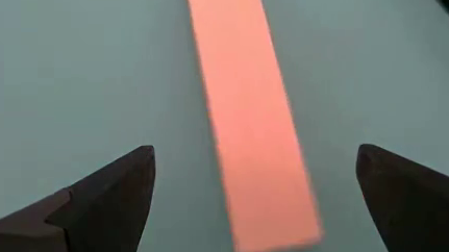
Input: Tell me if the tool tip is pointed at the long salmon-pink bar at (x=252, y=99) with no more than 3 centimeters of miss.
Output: yes
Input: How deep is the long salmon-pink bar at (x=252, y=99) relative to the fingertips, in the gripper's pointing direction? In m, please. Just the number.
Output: 0.027
